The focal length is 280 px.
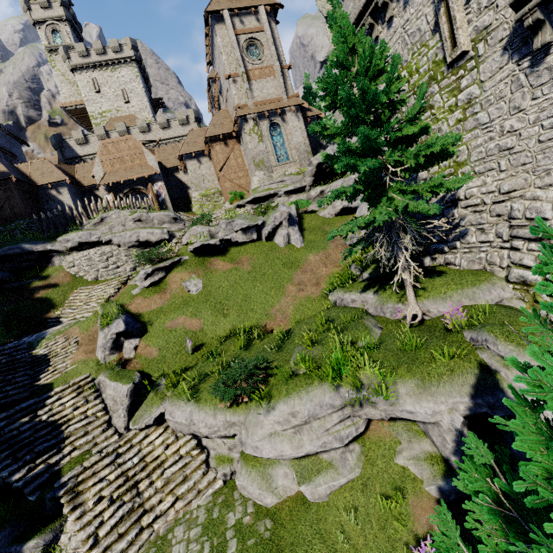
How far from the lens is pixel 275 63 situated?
25672 mm

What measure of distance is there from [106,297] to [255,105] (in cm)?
2121

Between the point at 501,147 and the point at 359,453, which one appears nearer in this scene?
the point at 359,453

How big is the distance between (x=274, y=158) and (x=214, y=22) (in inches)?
507

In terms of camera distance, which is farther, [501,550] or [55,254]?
[55,254]

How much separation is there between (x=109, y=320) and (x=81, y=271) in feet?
31.3

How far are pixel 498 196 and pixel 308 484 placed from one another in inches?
403

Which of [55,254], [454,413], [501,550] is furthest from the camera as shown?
[55,254]

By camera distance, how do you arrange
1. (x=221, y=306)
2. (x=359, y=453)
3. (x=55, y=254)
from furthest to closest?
(x=55, y=254)
(x=221, y=306)
(x=359, y=453)

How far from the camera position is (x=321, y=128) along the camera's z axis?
9102mm

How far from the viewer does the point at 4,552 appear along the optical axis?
25.8ft

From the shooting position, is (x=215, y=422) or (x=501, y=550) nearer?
(x=501, y=550)

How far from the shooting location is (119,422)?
1080 centimetres

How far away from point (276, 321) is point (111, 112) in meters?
51.9

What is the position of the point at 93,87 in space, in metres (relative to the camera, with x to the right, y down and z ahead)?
(-29.97, -30.96, 45.34)

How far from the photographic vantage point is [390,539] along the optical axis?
586 cm

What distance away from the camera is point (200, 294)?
15922mm

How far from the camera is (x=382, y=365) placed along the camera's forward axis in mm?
7152

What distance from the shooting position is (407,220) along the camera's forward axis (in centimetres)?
981

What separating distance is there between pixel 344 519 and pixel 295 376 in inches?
136

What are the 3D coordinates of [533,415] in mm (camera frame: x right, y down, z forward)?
(1560, 841, 1678)

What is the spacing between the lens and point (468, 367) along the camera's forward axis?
6.13 metres

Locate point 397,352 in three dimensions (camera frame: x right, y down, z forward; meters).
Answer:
(3.31, 2.09, 7.55)
